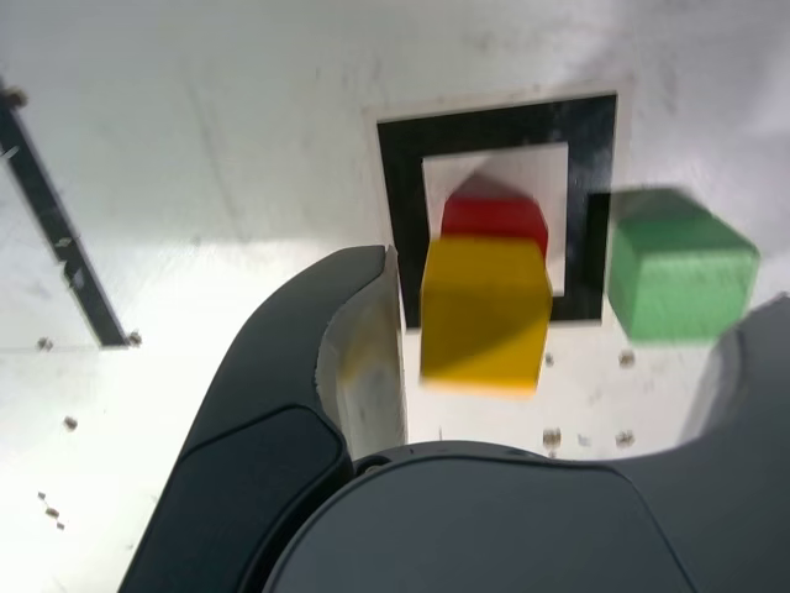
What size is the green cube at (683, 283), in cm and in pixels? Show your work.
Physical size ≈ 5.2 cm
Opposite edges: (683, 218), (683, 340)
Apparent size = 340 − 218 = 122 px
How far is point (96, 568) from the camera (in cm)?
42.2
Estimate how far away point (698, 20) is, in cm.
17.3
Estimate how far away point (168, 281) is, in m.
0.261
